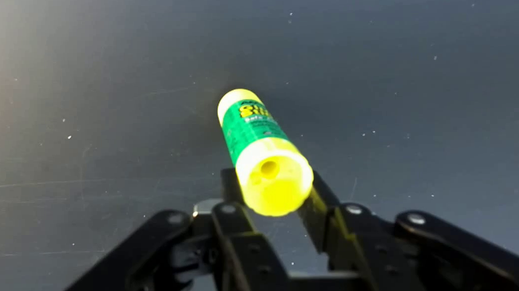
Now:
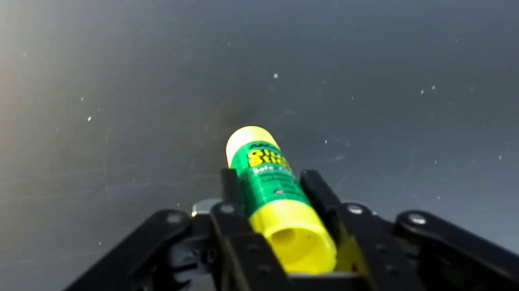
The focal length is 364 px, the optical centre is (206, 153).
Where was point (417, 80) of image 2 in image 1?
[363, 122]
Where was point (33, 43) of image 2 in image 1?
[22, 70]
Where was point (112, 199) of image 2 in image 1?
[87, 206]
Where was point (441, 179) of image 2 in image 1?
[383, 209]
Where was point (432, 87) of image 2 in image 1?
[376, 130]
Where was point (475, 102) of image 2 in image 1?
[414, 145]
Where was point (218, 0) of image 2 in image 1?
[187, 44]
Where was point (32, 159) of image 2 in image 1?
[17, 168]
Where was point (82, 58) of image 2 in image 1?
[65, 85]
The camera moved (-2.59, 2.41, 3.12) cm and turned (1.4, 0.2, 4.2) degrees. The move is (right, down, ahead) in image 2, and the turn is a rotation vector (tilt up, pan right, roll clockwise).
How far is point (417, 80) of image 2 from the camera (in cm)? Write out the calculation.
In image 1: (363, 122)
Lens distortion: small
Without the rotation = (363, 122) rotated by (-1.4, -0.2, -4.2) degrees = (359, 120)
Disparity in x = 359 − 417 = -58 px
Pixels from centre = 359 − 206 = 153 px
Depth = (focal length × move right − pixels from centre × move ahead) ÷ disparity = (364 × (-2.59) − 153 × 3.12) ÷ (-58) = (-942.76 − 477.36) ÷ (-58) = -1420.12 ÷ (-58) = 24.5 cm
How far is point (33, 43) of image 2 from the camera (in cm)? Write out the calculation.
In image 1: (22, 70)
Lens distortion: small
Without the rotation = (22, 70) rotated by (-1.4, -0.2, -4.2) degrees = (16, 93)
Disparity in y = 93 − 43 = 50 px
Pixels from centre = 93 − 153 = -60 px
Depth = (focal length × move down − pixels from centre × move ahead) ÷ disparity = (364 × 2.41 − (-60) × 3.12) ÷ 50 = (877.24 − (-187.2)) ÷ 50 = 1064.44 ÷ 50 = 21.3 cm
